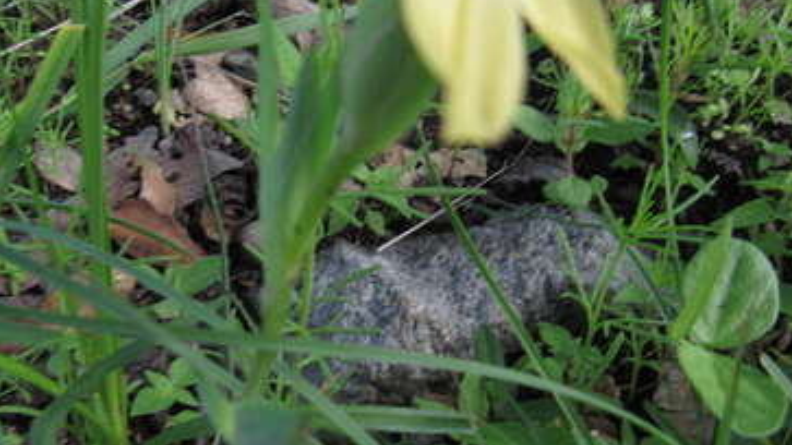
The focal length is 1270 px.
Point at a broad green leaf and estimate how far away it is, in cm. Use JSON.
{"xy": [380, 68], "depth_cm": 19.1}
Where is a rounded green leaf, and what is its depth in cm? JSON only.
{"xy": [729, 293], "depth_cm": 29.0}
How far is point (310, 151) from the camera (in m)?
0.209
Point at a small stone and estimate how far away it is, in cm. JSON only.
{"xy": [454, 293], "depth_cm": 34.2}
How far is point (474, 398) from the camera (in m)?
0.301
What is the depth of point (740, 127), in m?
0.387
